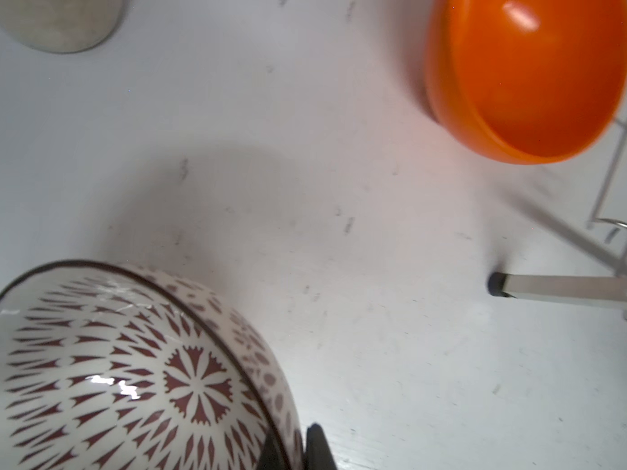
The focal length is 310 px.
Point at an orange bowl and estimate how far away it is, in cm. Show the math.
Pixel: (528, 62)
Edges: (426, 81), (624, 81)
Apparent size = 624 − 426 = 198 px
True size ≈ 10.6 cm
Distance = focal length × true size / apparent size = 310 × 10.6 / 198 = 16.6 cm
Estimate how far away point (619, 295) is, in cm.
13.9
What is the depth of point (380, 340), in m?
0.20
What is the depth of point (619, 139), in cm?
23.2
